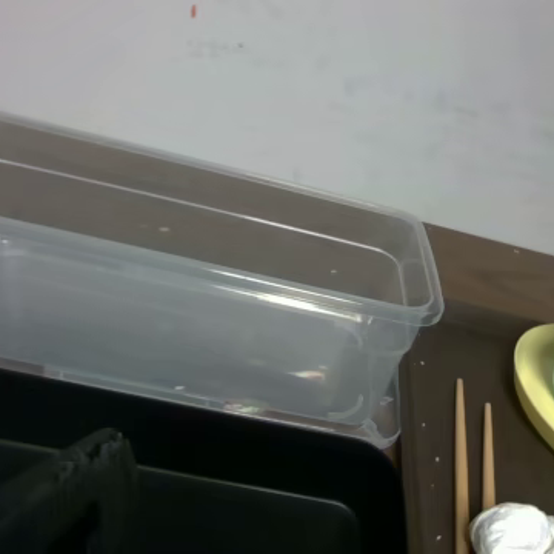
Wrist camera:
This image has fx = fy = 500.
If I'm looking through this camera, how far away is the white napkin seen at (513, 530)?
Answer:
242 mm.
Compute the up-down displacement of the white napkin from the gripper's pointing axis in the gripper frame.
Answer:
145 mm down.
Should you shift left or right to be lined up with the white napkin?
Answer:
Right.
